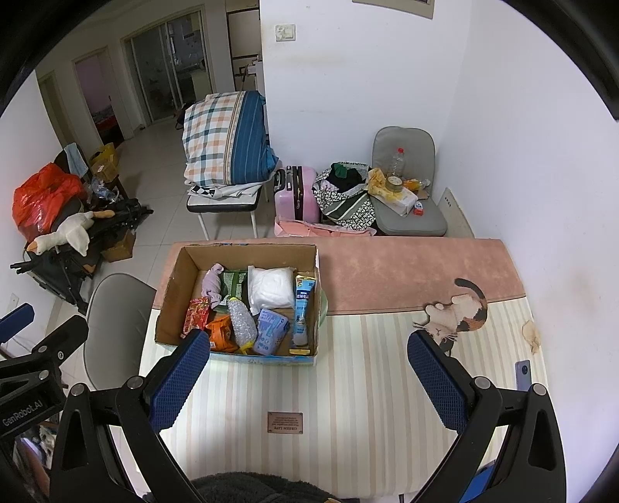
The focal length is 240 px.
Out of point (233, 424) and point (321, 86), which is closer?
point (233, 424)

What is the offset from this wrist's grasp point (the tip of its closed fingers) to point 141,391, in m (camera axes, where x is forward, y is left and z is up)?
(-0.069, 0.060, -0.009)

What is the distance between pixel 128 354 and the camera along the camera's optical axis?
18.69 inches

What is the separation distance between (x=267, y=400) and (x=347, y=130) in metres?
1.25

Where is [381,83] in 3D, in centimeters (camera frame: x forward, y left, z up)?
(87.7, -36.2, 87.3)

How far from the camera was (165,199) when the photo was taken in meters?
1.91

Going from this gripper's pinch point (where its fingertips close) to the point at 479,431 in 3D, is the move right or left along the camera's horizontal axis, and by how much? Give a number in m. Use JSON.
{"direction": "right", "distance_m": 0.049}

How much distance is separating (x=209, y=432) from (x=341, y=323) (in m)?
0.40

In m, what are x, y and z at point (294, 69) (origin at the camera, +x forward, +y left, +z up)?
(0.846, 0.061, 0.906)

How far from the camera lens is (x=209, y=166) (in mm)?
1127

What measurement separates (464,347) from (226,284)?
0.62 m

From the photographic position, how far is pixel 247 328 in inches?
18.87

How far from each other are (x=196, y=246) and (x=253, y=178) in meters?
0.76

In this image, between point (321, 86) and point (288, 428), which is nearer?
point (288, 428)

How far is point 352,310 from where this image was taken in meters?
0.56

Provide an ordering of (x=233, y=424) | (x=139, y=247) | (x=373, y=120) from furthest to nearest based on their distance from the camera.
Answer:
(x=139, y=247)
(x=373, y=120)
(x=233, y=424)

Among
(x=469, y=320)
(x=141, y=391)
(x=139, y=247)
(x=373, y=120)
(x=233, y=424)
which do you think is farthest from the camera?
(x=139, y=247)

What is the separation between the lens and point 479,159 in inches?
31.03

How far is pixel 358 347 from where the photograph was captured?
508 millimetres

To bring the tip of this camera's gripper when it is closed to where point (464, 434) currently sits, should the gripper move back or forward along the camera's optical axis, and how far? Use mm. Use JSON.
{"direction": "back", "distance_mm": 86}

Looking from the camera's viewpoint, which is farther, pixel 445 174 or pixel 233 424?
pixel 445 174

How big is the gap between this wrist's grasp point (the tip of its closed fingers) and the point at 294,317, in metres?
0.39

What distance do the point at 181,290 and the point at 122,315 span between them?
21.4 cm

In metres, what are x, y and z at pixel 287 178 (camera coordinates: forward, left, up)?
(1.204, 0.105, 0.442)

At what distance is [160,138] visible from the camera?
2782 millimetres

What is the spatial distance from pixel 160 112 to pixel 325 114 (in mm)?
4128

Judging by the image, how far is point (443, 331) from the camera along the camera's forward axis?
0.52 metres
